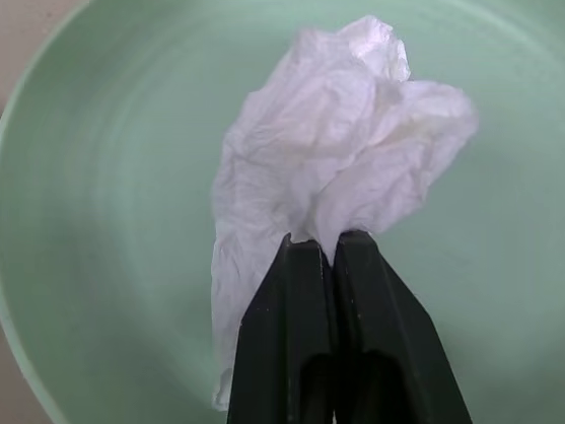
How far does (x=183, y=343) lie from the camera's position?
10.7 cm

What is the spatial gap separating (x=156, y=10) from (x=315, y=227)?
0.10 m

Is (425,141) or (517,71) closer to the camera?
(425,141)

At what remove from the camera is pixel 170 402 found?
0.311ft

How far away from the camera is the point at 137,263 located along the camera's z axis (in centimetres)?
11.5

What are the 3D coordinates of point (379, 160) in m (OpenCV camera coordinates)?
(0.022, -0.012, 0.091)

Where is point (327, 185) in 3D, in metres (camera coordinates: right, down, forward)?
(0.010, -0.006, 0.090)

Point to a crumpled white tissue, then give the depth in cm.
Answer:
(336, 174), 9.1 cm

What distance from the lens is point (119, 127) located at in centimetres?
13.1

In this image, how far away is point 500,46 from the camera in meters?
0.16

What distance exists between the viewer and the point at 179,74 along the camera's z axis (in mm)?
145

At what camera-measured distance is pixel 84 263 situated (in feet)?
0.35

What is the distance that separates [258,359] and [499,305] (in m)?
0.09

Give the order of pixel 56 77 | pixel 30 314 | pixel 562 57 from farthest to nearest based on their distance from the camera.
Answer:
pixel 562 57, pixel 56 77, pixel 30 314

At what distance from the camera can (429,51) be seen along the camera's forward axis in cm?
15.9

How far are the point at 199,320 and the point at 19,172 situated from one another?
61 mm

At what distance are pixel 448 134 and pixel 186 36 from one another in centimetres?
10.1

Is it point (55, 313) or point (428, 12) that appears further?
point (428, 12)
